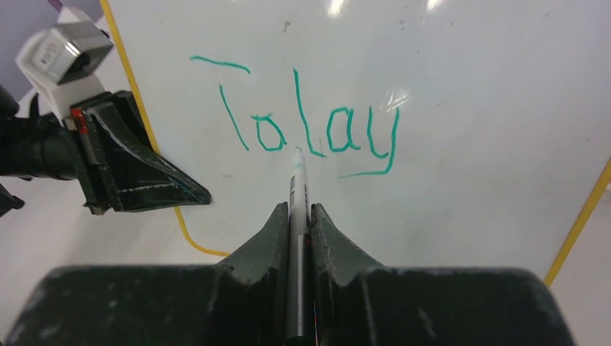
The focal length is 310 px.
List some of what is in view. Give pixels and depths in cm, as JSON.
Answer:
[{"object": "board", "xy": [468, 108], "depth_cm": 19.6}, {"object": "green writing", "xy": [305, 126], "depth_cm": 23.2}, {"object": "marker", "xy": [295, 180], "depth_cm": 16.9}]

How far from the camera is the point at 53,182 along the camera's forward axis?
1.486ft

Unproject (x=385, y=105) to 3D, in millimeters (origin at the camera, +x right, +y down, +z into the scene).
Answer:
(54, -46, 208)

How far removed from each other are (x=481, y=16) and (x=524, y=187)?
0.394 feet

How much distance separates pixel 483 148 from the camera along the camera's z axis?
0.680 feet

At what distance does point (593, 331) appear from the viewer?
0.283 metres

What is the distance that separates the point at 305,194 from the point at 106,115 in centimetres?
19.8

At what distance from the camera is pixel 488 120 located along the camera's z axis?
0.644 ft

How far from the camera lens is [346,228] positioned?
281mm

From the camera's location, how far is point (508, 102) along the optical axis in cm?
18.8

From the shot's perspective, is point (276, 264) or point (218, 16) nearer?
point (276, 264)

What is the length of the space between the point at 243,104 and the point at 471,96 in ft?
0.509

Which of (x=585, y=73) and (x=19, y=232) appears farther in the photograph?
(x=19, y=232)

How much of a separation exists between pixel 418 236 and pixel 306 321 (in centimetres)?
20.7

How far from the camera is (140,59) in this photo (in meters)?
0.236

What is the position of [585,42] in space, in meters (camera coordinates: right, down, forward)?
(0.148, -0.070, 0.163)

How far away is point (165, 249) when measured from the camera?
1.241 ft

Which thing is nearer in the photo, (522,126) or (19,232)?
(522,126)
